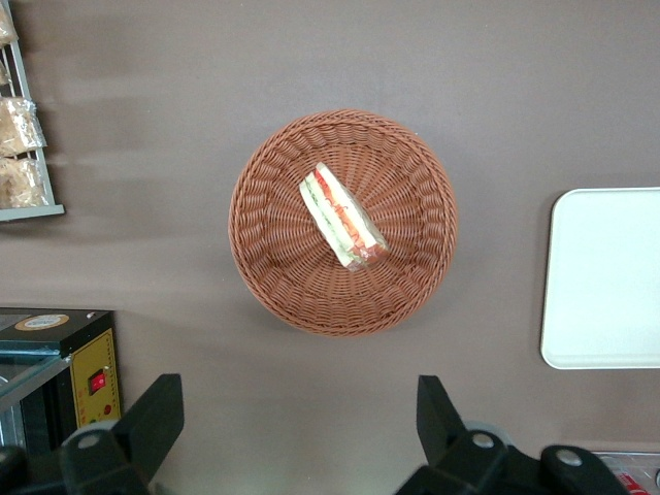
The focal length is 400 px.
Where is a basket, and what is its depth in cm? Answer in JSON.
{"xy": [269, 268], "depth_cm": 56.1}
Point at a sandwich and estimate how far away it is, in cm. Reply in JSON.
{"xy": [342, 217], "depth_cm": 46.6}
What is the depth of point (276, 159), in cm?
51.9
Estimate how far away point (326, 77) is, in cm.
53.0
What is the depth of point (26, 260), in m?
0.59
